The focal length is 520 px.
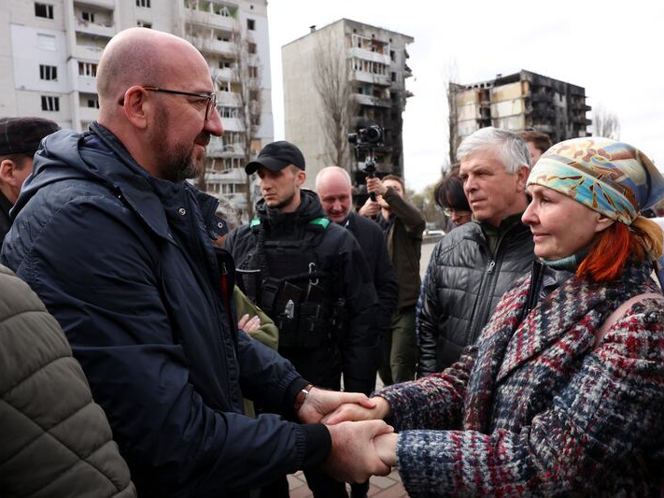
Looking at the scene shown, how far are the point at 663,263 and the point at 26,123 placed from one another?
3266mm

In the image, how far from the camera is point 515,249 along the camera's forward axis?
2.64 metres

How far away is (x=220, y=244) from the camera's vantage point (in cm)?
405

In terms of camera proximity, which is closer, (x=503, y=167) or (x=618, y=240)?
(x=618, y=240)

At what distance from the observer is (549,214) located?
1.75 m

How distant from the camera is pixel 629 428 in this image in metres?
1.43

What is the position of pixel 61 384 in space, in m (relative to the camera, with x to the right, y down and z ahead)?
(-0.53, 0.26, 1.02)

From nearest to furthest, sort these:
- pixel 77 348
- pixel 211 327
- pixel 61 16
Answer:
pixel 77 348 → pixel 211 327 → pixel 61 16

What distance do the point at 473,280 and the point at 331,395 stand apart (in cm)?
106

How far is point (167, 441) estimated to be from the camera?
1354 millimetres

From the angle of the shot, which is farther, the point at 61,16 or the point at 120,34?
the point at 61,16

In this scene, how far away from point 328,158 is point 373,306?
42.5 meters

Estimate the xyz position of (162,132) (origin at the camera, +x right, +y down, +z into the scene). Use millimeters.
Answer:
(-547, -378, 1695)

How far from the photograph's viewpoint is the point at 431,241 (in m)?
31.5

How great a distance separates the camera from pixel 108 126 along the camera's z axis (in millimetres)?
1668

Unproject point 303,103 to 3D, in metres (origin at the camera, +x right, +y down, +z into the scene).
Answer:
(-2.77, -13.99, 50.10)

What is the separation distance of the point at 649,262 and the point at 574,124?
8330 centimetres

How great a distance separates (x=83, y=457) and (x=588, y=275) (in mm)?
1522

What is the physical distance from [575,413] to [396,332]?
10.7ft

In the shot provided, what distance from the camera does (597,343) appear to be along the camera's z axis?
1557 mm

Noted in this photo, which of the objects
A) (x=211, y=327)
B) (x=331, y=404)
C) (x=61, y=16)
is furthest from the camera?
(x=61, y=16)

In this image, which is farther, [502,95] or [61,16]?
[502,95]

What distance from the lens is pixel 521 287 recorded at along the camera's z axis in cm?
199
